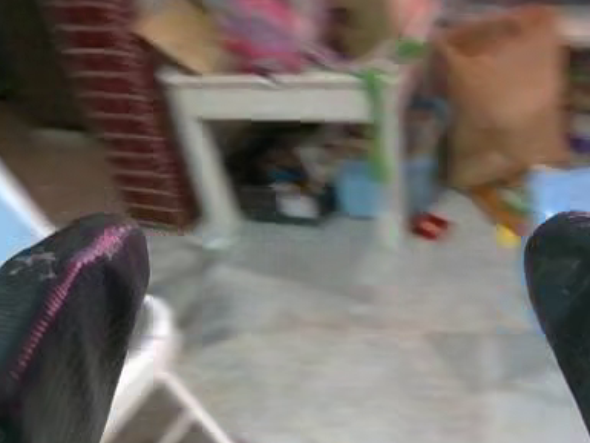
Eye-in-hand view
<question>The surface at x=3, y=213 vs the surface at x=557, y=351: is the first one farther from the camera? Reply YES or NO.</question>
<answer>YES</answer>
<question>Tell me the distance between the surface at x=103, y=331 and the surface at x=566, y=348.</question>
<answer>0.06 metres</answer>
<question>Find the real distance, not the image one, between the surface at x=48, y=278 and the surface at x=3, y=213.</question>
<answer>0.75 metres</answer>
<question>Is the surface at x=103, y=331 nearer than 0.05 metres to the camera or not? Reply YES or NO.</question>
<answer>NO</answer>
<question>how far between the surface at x=350, y=439 and the surface at x=543, y=307</question>
<answer>0.98 metres</answer>
<question>the camera and the surface at x=543, y=307 more than 0.04 metres apart? Reply YES or NO.</question>
<answer>YES</answer>
<question>If I'm looking through this camera, how far away is the surface at x=566, y=348?</question>
<answer>0.09 metres</answer>
<question>What's the camera depth reading for the surface at x=350, y=439?</question>
<answer>1.02 metres</answer>
